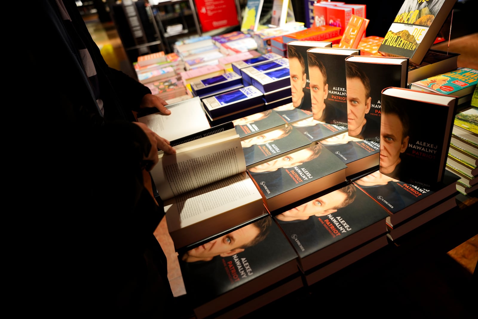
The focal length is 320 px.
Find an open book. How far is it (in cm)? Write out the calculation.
Location: (206, 186)
Opposite edges: (191, 243), (221, 125)
Size in the image = √((221 − 191)² + (243 − 125)²) = 122 px
Physical size ≈ 26.0 cm
Depth = focal length × physical size / size in the image = 320 × 26.0 / 122 = 68.2 cm
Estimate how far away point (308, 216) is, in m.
0.621
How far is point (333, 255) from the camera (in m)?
0.582
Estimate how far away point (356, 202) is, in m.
0.623
